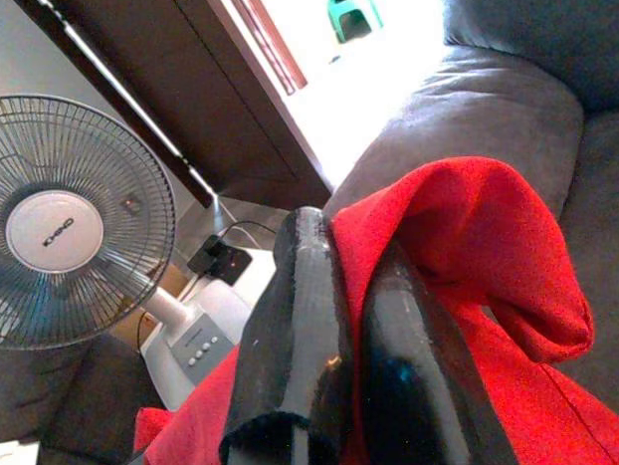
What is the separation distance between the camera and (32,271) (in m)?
0.485

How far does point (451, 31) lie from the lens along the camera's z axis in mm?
671

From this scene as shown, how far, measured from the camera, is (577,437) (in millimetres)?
82

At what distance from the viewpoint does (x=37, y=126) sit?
19.72 inches

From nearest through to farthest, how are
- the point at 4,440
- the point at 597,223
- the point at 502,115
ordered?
the point at 597,223 → the point at 502,115 → the point at 4,440

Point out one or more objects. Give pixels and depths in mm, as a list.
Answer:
- cloth [465, 222]: 81 mm

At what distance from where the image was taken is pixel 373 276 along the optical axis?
0.217 ft

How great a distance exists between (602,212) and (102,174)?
63.3 cm

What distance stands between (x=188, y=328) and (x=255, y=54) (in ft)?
2.311

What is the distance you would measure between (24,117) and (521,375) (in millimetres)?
599

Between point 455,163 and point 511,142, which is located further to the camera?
point 511,142

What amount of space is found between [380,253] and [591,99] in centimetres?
68.7

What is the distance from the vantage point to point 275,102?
3.588 ft

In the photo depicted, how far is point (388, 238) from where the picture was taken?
0.230 feet

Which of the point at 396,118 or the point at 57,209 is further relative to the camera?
the point at 396,118

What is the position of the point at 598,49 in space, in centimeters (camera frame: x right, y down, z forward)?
(39.8, -25.2, 54.9)

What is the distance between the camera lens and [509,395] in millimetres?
85

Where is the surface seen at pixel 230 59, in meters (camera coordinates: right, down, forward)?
(-0.212, -0.462, 1.056)
